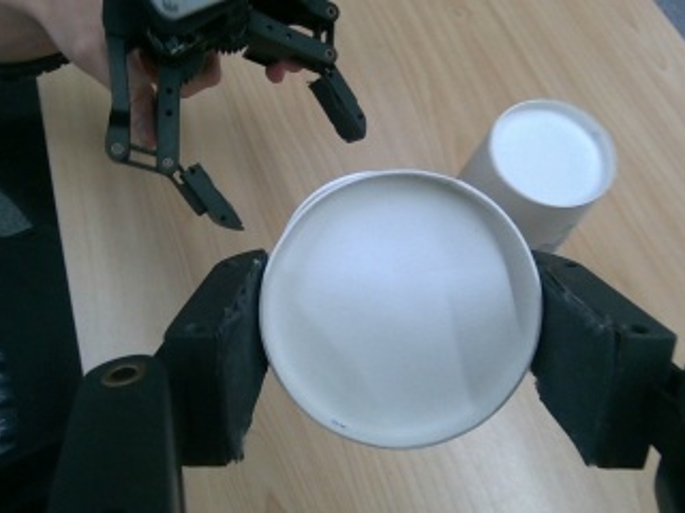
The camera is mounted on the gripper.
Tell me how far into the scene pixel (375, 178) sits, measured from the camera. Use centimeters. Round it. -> Looks like 9 cm.
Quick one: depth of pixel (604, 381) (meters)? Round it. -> It's about 0.07 m away.
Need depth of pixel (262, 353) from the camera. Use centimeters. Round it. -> Depth: 9 cm.
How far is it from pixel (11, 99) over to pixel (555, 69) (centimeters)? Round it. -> About 50 cm.
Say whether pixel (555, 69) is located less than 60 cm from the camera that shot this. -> Yes.
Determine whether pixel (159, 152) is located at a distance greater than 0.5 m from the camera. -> No.
